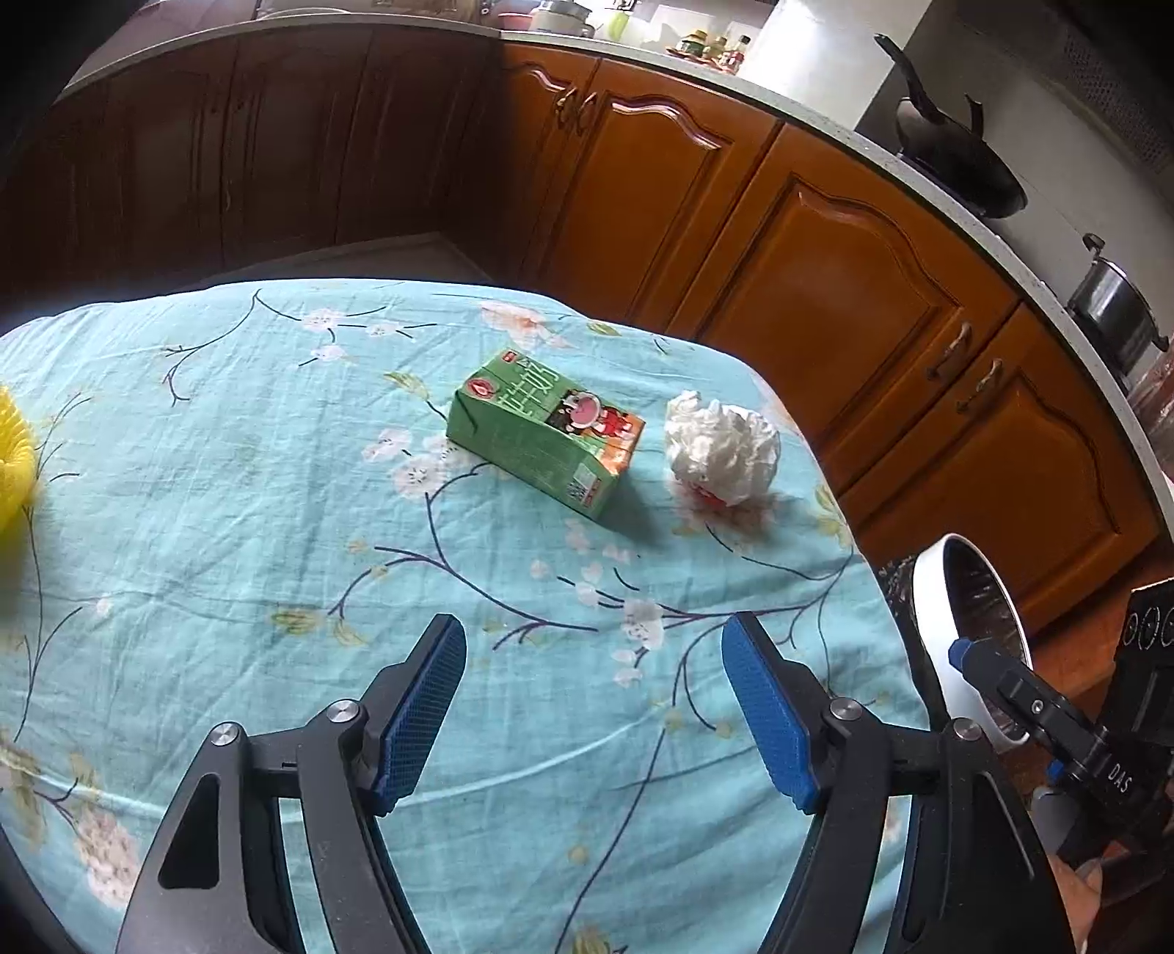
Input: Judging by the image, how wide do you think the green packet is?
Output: Approximately 5.6 cm.
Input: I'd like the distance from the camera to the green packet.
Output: Approximately 20.9 cm.
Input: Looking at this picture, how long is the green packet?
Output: Approximately 8.8 cm.
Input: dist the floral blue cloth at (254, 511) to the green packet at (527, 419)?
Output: Approximately 13.7 cm.
